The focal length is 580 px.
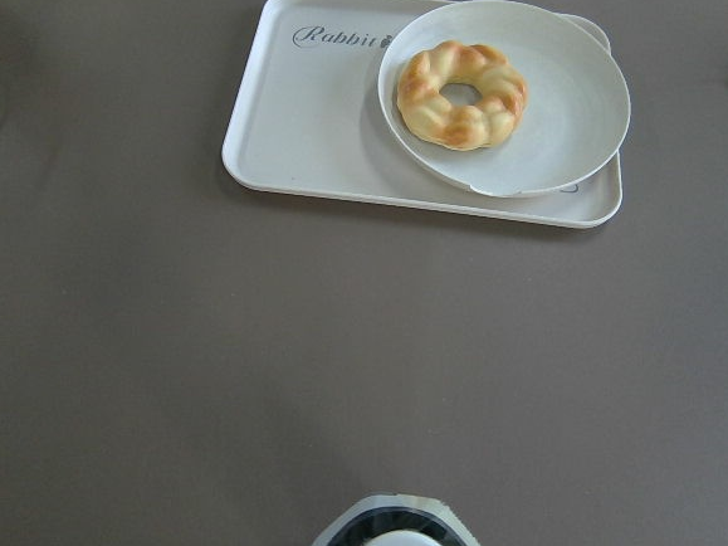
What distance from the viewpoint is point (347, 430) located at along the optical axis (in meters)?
0.37

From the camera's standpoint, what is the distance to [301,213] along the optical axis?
44.1 cm

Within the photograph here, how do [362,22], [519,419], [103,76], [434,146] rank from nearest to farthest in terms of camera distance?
[519,419], [434,146], [103,76], [362,22]

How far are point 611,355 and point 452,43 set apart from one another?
0.900ft

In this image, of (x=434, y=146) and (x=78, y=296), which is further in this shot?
(x=434, y=146)

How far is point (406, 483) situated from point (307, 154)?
0.26m

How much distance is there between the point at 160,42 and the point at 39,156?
0.482ft

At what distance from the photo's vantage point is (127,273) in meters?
0.41

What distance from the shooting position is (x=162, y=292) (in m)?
0.41

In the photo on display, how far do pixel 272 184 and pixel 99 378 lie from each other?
0.597 feet

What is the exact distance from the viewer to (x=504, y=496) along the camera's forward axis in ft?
1.16

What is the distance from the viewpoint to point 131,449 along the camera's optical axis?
36.1 centimetres

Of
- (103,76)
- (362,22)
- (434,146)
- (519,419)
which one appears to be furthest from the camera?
(362,22)

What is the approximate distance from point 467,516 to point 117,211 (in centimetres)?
32.4

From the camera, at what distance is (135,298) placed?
16.03 inches

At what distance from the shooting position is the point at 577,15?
0.54 metres

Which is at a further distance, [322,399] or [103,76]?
[103,76]

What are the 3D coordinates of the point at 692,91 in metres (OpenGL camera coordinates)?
(0.283, 0.157, -0.504)

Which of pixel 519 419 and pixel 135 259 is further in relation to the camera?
pixel 135 259

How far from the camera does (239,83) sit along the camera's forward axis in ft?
1.63

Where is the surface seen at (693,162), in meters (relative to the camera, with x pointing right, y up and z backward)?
(0.264, 0.088, -0.470)

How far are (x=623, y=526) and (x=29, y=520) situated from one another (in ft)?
1.16

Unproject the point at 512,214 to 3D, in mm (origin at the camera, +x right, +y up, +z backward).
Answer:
(109, 43, -429)
